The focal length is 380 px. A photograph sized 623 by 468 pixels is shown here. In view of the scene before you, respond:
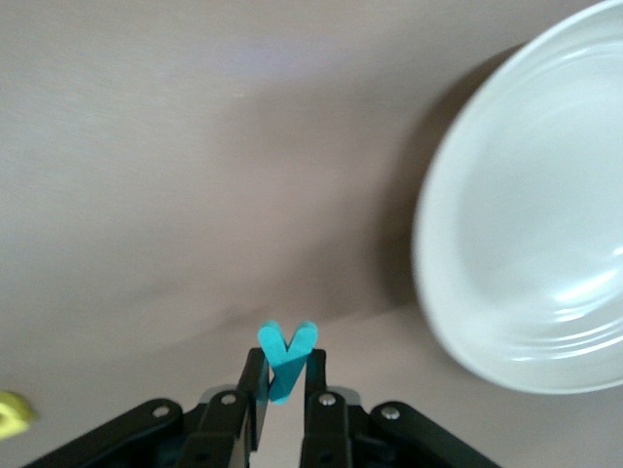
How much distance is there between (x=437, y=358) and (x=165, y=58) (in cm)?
21.5

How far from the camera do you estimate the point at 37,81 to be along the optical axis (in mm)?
161

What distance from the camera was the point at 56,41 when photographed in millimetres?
157

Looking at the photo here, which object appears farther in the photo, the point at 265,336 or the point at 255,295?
the point at 255,295

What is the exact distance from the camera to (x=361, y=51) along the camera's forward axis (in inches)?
6.62

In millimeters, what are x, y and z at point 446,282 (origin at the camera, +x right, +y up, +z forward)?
(68, -24, 193)

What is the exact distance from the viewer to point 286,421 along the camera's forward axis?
0.764ft

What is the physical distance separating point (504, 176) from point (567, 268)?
7.0 centimetres

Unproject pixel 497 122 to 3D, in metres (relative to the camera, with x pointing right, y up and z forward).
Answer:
(0.086, 0.053, 0.175)

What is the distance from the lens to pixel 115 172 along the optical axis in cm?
17.6

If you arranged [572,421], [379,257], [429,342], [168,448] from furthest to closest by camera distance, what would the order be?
[572,421]
[429,342]
[379,257]
[168,448]

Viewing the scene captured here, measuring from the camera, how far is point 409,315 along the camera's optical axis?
0.704 feet

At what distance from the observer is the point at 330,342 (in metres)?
0.22

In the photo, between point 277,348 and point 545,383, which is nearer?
point 277,348

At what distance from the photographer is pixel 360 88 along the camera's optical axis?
0.17 m

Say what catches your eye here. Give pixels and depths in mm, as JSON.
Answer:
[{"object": "beige plate", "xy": [526, 234], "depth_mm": 200}]

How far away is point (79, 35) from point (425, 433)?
7.75 inches

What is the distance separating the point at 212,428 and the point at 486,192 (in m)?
0.16
